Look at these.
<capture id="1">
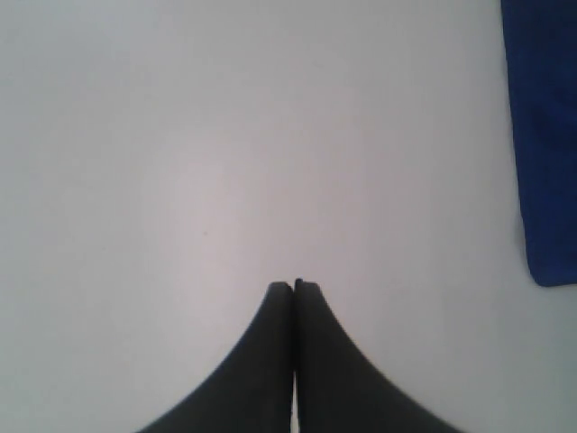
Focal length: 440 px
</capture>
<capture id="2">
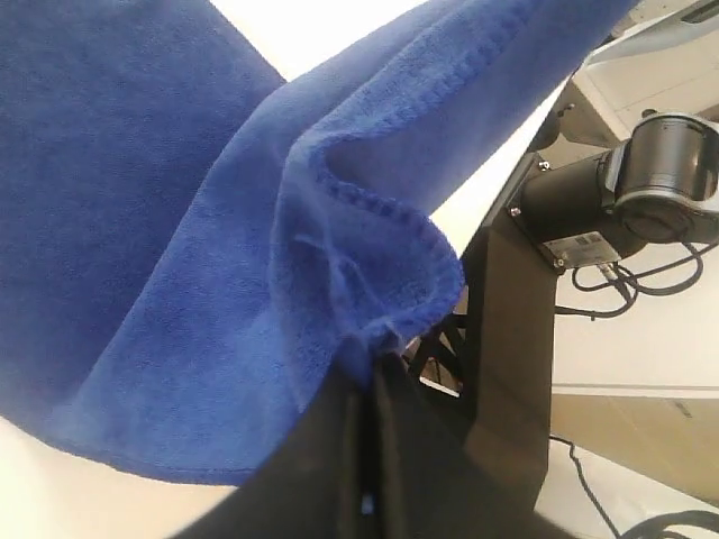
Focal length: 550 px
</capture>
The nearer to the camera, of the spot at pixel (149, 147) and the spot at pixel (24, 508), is the spot at pixel (24, 508).
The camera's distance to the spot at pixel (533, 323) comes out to 52.1cm.
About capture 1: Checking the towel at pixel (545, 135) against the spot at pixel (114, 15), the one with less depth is the towel at pixel (545, 135).
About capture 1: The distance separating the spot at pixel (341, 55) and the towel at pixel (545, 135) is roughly 15.0cm.
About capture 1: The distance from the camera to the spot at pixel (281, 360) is 8.0cm.
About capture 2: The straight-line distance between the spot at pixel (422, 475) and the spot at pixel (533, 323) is 47.8cm.
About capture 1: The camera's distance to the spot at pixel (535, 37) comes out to 30.4cm.
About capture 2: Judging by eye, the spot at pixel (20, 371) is 29.9cm from the camera.
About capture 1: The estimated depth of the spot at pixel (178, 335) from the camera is 31.9cm.
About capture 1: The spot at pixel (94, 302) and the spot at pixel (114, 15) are 22.4cm apart.
